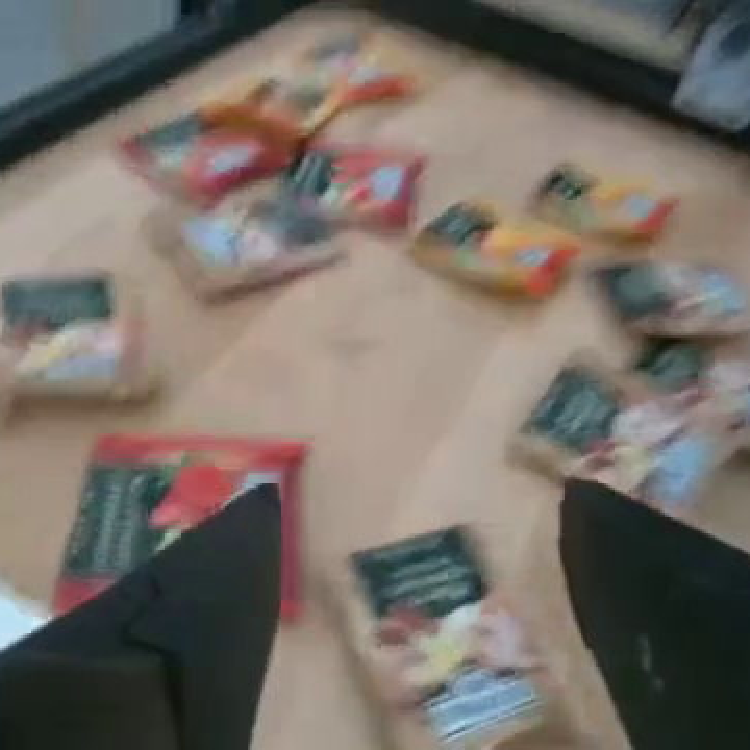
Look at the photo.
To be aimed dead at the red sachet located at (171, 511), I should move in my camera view down.
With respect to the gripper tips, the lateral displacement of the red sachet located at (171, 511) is 3 in left.
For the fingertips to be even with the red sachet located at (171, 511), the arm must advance 4 in.
